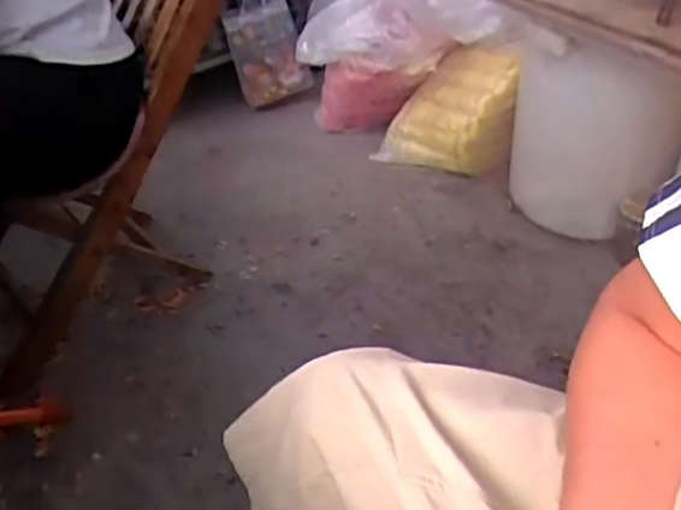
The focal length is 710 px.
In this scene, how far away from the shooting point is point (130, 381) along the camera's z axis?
45.03 inches

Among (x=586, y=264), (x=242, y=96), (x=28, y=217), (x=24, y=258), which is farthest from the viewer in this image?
(x=242, y=96)

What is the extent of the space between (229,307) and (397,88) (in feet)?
2.03

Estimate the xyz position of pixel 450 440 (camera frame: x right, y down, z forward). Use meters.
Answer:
(0.083, 0.140, 0.538)

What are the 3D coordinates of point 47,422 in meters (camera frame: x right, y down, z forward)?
(-0.452, 0.259, 1.099)

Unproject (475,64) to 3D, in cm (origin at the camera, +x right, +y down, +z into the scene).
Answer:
(27.4, -38.6, 144.3)

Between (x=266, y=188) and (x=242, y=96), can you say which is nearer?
(x=266, y=188)

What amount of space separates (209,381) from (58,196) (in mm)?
370

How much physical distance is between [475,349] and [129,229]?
675 millimetres

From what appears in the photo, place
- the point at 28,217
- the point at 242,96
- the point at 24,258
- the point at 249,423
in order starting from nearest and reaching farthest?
the point at 249,423 < the point at 28,217 < the point at 24,258 < the point at 242,96

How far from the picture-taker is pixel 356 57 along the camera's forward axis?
4.800ft

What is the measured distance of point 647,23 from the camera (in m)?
1.10

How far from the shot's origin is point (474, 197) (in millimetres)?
1517

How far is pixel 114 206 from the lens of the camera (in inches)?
41.41

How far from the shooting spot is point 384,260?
138.5cm

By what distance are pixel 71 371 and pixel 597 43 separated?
1.00 m

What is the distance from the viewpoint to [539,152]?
50.81 inches

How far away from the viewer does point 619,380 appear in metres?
0.38

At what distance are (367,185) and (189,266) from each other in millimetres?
424

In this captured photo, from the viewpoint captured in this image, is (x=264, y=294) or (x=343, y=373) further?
(x=264, y=294)

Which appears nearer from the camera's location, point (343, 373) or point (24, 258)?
point (343, 373)

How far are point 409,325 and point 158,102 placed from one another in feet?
1.88

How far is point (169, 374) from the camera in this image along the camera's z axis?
1152 millimetres
